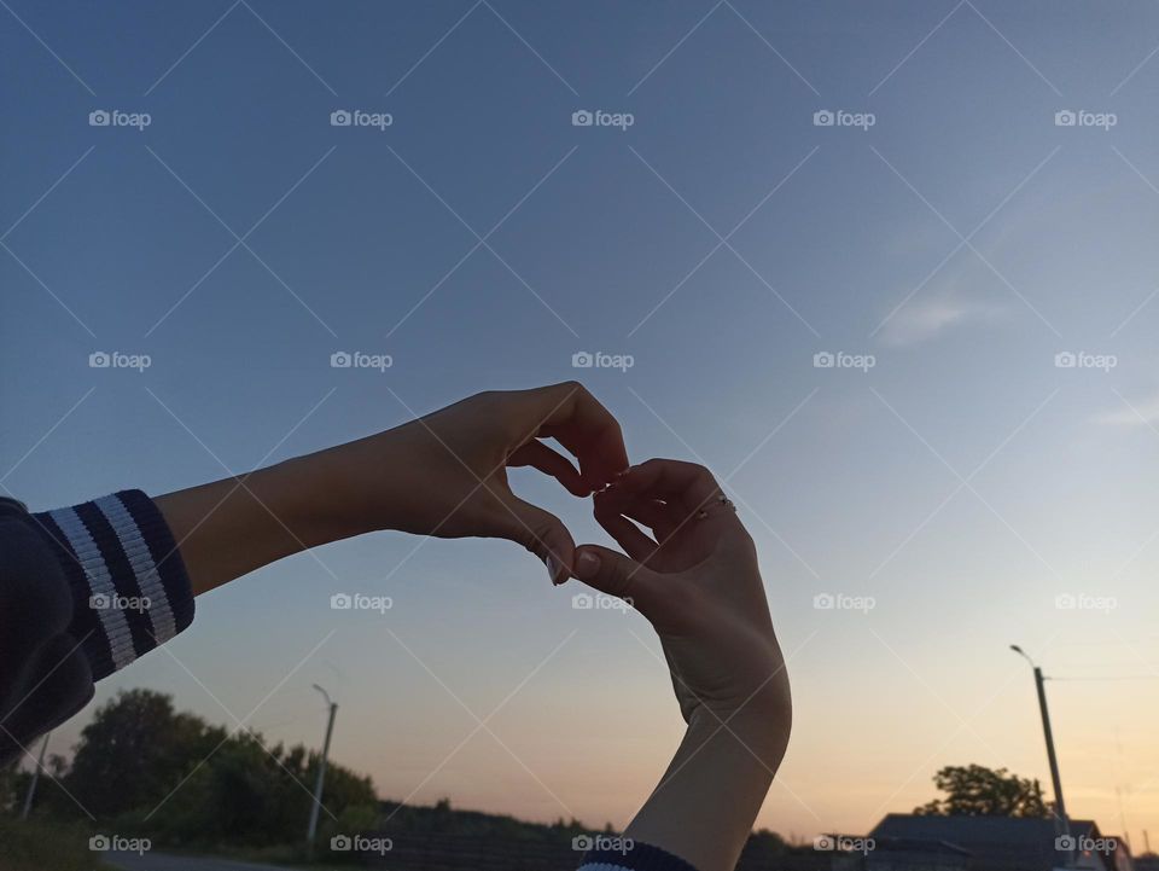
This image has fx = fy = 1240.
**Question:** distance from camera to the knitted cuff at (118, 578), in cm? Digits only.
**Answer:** 72.5

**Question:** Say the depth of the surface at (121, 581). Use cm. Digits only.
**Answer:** 72.5

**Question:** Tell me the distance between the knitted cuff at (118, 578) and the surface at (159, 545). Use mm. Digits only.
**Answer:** 36

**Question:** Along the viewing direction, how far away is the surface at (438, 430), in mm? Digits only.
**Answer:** 908

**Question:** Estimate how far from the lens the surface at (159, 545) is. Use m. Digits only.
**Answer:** 0.753

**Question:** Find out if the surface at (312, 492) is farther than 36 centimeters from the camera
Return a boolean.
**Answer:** true

